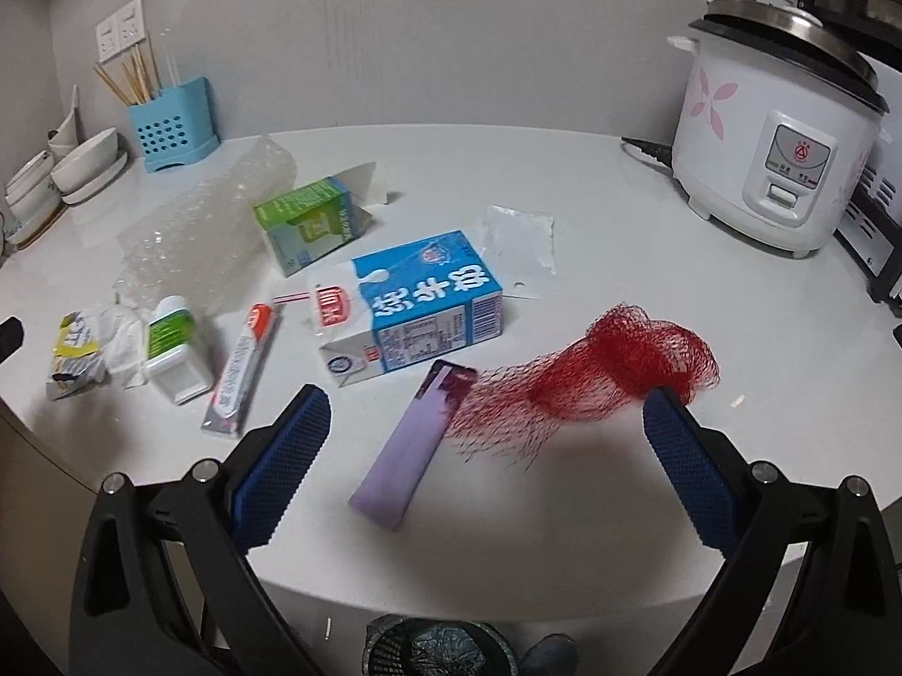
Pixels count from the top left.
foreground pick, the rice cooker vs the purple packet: the purple packet
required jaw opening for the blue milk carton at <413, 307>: 102 millimeters
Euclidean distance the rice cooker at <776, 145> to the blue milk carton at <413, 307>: 320 millimeters
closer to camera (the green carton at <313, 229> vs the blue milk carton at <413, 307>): the blue milk carton
